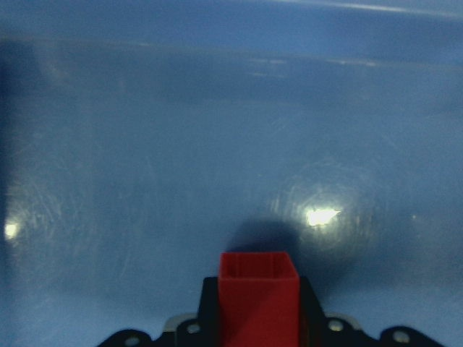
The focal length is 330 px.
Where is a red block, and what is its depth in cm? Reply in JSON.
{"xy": [257, 282], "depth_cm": 13.2}
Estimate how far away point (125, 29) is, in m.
0.142
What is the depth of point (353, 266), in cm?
16.8
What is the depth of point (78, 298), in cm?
15.8
